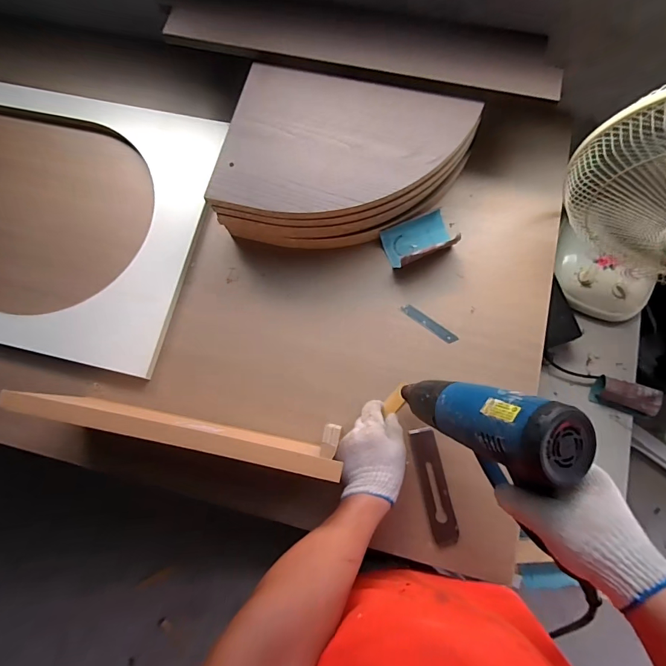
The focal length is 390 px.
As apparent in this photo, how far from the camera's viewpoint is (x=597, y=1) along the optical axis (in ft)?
1.810

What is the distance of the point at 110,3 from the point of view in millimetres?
1015

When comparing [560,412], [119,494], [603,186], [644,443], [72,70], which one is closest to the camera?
[560,412]

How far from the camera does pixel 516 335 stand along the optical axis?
0.622 meters

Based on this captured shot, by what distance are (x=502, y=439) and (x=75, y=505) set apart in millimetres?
1565

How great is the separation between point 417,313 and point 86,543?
1.570 m

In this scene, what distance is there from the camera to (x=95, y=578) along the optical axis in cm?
151.5

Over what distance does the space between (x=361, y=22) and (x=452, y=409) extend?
67.2 centimetres

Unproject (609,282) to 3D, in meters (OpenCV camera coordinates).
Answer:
(0.557, -0.103, 0.789)

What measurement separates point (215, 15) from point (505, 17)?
18.26 inches

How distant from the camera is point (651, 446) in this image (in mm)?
1293

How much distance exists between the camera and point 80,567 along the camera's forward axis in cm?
147.5

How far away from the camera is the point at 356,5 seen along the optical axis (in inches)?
25.80

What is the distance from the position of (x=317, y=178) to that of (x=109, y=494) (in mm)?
1465

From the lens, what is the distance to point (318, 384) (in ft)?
2.186

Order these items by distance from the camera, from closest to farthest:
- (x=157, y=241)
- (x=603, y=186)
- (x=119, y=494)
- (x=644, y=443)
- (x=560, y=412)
(x=560, y=412) < (x=603, y=186) < (x=157, y=241) < (x=644, y=443) < (x=119, y=494)

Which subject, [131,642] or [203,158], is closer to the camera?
[203,158]

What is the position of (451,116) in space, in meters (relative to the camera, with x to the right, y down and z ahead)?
(0.183, -0.335, 0.605)

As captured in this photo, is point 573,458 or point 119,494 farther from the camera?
point 119,494

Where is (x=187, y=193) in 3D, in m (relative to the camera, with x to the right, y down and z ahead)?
(-0.275, -0.264, 0.740)

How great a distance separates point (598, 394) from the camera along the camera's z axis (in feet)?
2.567

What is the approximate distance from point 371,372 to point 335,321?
0.110 meters

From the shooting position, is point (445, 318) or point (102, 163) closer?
point (445, 318)
